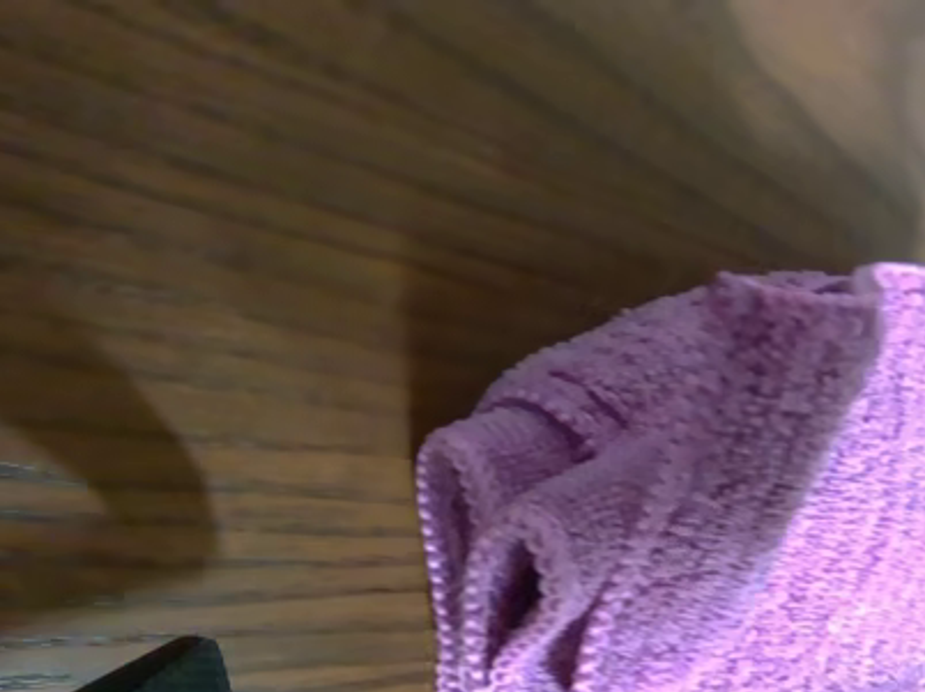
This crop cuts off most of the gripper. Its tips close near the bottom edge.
How far is the cloth located at (751, 578) displaced sideways from the gripper fingers (meters)? Number only. Use signs: + is left.
-0.028
